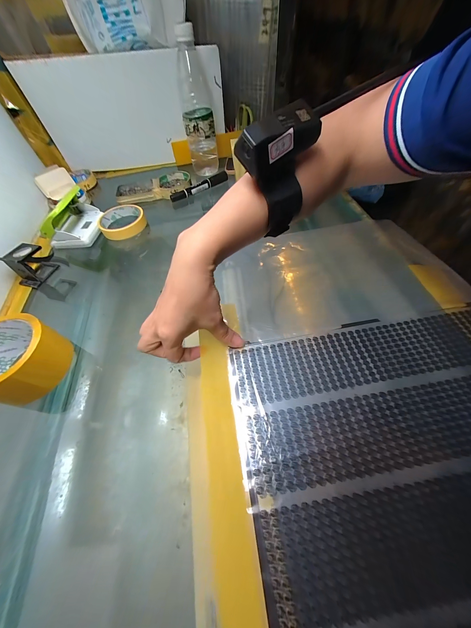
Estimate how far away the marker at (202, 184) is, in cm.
49.5
